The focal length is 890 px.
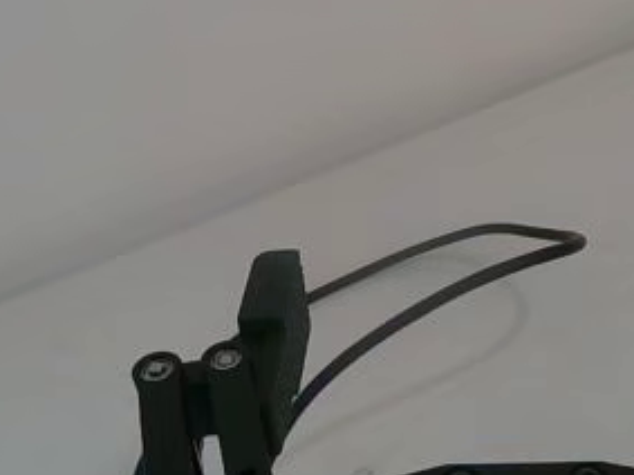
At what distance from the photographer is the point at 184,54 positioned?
1.699 feet

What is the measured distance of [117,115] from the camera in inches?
20.44

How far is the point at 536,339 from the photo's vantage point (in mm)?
450

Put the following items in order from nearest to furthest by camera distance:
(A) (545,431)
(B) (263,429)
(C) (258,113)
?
1. (B) (263,429)
2. (A) (545,431)
3. (C) (258,113)

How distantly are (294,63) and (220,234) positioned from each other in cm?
11.9

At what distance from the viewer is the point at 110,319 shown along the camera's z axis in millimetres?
563

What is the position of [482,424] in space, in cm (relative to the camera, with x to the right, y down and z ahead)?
(7.8, 8.8, 40.7)

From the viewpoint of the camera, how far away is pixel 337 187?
1.952ft

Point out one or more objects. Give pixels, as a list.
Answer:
- cable (449, 292)

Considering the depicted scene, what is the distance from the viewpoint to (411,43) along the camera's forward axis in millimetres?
556

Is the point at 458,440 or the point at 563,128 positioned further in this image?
the point at 563,128

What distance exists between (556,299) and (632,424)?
0.346 feet

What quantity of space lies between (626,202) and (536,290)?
0.300 ft

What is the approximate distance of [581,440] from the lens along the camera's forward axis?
0.381 metres

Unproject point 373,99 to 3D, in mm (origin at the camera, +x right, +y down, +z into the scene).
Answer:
(36, -87, 561)

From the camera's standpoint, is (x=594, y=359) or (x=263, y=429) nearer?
(x=263, y=429)

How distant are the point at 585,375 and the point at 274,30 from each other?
26.9 cm

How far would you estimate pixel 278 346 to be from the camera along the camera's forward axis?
0.169 m
